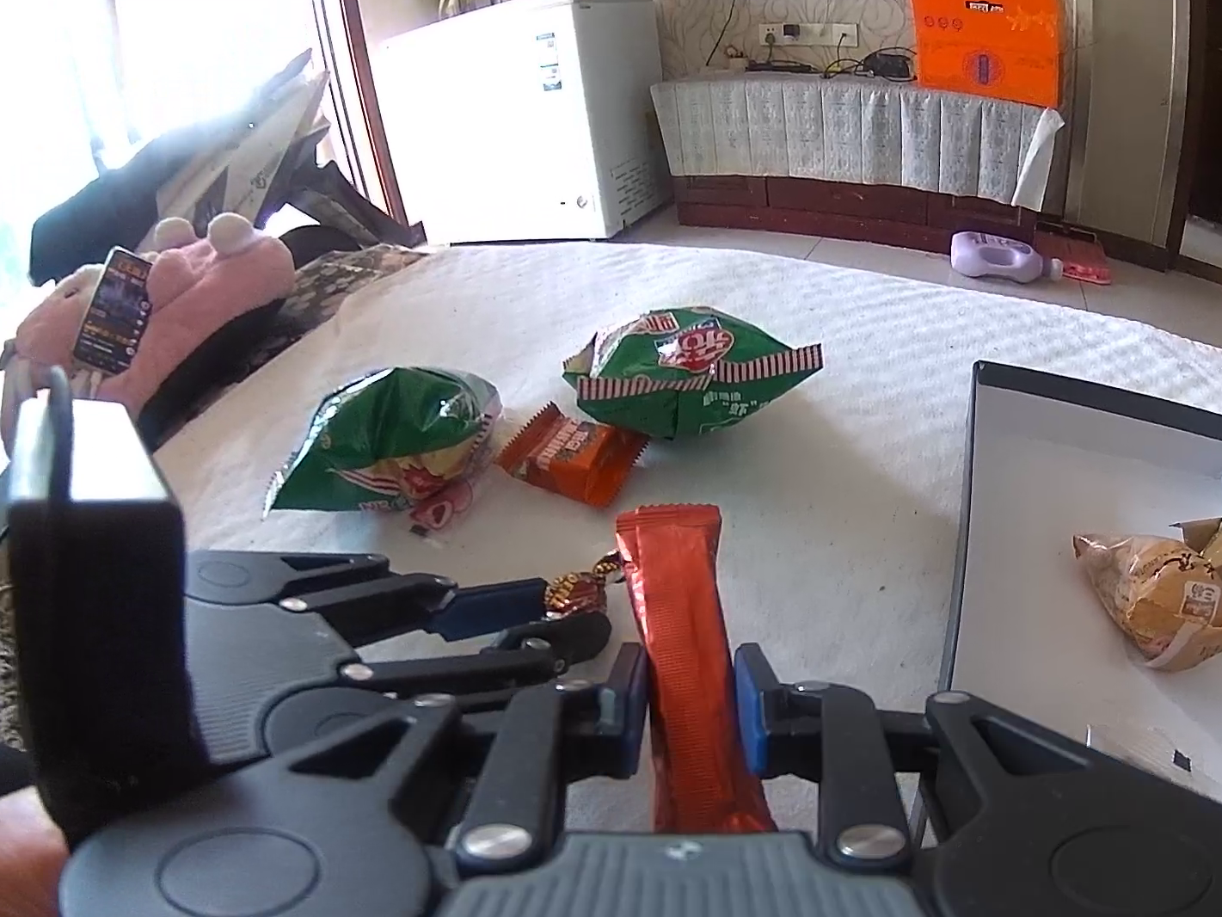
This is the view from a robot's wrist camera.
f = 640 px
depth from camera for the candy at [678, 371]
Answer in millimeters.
about 290 mm
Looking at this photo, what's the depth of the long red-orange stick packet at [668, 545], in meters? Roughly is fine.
about 0.16 m
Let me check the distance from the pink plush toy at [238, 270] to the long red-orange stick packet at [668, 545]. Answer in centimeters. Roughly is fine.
about 66 cm
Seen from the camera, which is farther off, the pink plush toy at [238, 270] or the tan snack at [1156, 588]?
the pink plush toy
